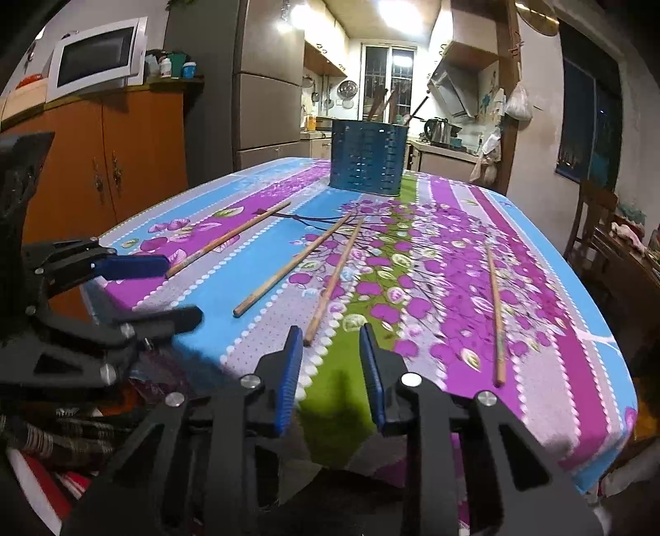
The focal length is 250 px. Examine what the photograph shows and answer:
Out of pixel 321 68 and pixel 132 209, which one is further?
pixel 321 68

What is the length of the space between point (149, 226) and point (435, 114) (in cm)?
361.4

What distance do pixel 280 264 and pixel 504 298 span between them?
231 mm

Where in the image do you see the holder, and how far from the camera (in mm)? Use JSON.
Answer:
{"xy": [367, 161], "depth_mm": 441}

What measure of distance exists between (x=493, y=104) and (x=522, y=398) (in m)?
1.805

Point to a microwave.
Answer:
[95,62]

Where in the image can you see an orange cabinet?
(124, 157)

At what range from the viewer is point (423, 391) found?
0.225 ft

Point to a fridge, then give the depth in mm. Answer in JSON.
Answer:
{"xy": [268, 83], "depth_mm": 906}

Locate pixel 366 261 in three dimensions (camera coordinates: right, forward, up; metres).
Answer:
(0.036, 0.258, 0.012)

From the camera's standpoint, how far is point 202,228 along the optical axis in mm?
319

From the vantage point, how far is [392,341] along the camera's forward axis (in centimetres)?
17.0

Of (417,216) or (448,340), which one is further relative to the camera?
(417,216)

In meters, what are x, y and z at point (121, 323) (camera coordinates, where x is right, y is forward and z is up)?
(-0.099, 0.087, -0.024)

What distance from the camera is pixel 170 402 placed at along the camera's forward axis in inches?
2.38

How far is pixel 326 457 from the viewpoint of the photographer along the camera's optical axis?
0.107 m

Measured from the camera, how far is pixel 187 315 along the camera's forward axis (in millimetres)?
123

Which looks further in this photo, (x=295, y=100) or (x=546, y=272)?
(x=295, y=100)

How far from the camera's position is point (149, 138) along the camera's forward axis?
680mm

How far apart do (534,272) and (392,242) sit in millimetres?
208

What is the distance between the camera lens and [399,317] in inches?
7.54
